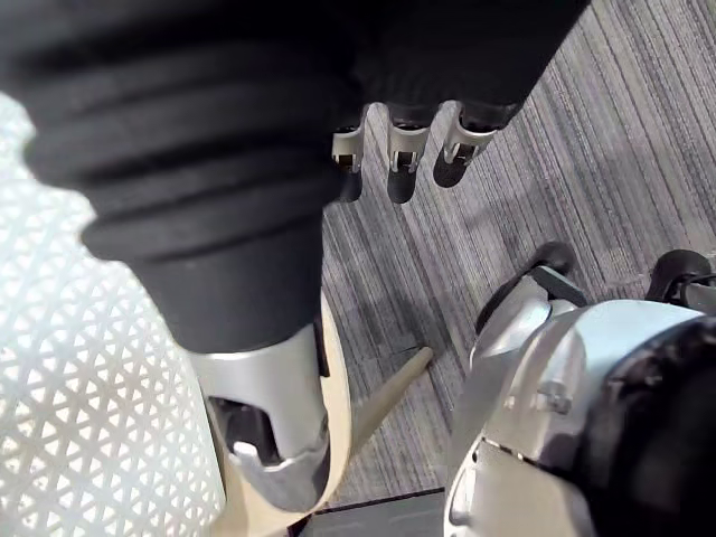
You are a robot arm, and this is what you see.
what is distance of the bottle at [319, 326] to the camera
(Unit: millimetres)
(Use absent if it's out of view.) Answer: absent
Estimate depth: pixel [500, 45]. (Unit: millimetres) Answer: The depth is 65mm.
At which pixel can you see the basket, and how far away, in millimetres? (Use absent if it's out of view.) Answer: [68, 392], 176mm
